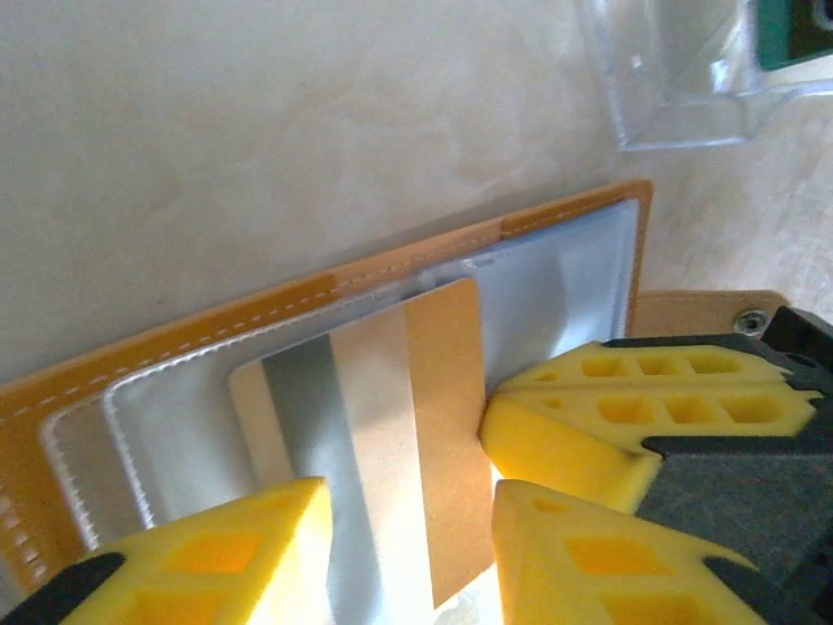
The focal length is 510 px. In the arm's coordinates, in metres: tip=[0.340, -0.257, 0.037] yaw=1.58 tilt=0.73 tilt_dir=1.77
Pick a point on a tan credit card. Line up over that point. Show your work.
Tan credit card: at (391, 430)
Going straight down, the gripper lands at: (366, 468)
Gap right in the picture ≈ 0.007 m
Gap up in the picture ≈ 0.006 m
Picture right, in the arm's axes = (cos(yaw), sin(yaw)) = (cos(1.58), sin(1.58)) = (-0.009, 1.000)
Picture up, in the arm's axes = (-sin(yaw), cos(yaw)) = (-1.000, -0.009)
Move = gap right × picture right + gap up × picture up = 0.007 × (-0.009, 1.000) + 0.006 × (-1.000, -0.009) = (-0.006, 0.007) m
Target = tip + move = (0.340, -0.257) + (-0.006, 0.007) = (0.334, -0.250) m
Length of the move = √((-0.006)² + 0.007²) = 0.009 m
Lined up to begin with (within 0.02 m)? 0.009 < 0.02, so yes
